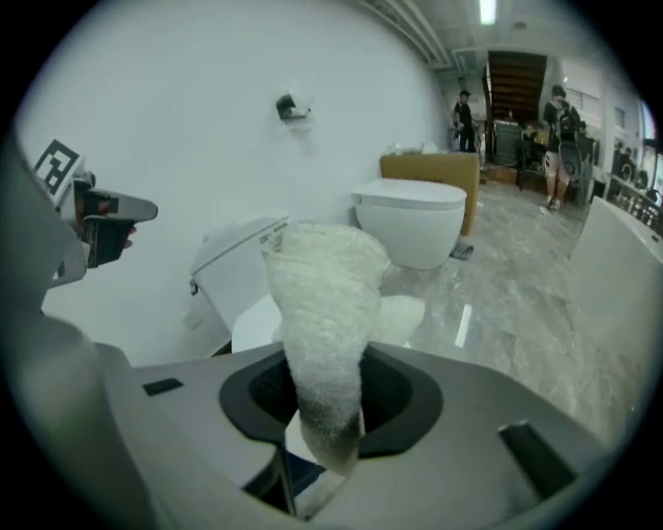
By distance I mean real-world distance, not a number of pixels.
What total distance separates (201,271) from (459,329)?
107.4 centimetres

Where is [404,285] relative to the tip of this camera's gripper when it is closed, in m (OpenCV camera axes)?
(0.469, 0.108, 0.822)

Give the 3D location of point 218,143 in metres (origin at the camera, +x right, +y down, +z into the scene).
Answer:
(-0.513, -0.528, 0.512)

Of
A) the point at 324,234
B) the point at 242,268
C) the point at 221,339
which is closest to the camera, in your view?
the point at 324,234

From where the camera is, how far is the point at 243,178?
2.130 feet

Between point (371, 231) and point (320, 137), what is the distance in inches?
28.41

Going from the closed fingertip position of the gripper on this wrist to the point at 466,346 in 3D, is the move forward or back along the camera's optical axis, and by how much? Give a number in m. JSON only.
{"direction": "forward", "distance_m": 0.417}

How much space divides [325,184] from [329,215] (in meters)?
0.216

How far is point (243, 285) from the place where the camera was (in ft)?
1.553

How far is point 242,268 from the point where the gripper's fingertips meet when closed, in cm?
45.3

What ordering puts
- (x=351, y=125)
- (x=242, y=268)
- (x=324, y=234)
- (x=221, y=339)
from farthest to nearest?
(x=351, y=125)
(x=221, y=339)
(x=242, y=268)
(x=324, y=234)

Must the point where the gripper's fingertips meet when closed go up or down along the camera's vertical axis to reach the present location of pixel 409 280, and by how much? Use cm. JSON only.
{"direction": "down", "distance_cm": 7.8}

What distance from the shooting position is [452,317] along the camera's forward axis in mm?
660

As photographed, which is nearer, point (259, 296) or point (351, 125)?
point (259, 296)

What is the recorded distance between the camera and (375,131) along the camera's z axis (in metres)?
1.154

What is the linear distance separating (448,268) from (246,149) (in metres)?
1.379

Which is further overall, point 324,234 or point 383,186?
point 383,186

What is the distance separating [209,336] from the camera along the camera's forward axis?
67.4 cm

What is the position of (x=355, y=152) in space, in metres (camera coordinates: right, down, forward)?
(0.190, -0.841, 1.074)

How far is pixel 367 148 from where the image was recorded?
1.145 metres

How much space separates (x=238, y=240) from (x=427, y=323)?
0.897m

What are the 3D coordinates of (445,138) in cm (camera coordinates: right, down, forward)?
(301.7, -321.7, 291.9)

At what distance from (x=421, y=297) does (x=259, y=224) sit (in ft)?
2.933

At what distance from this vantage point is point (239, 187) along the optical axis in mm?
651

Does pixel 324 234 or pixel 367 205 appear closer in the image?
pixel 324 234

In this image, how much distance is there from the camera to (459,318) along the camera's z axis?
64.0 centimetres

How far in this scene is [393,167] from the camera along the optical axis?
123.6 cm
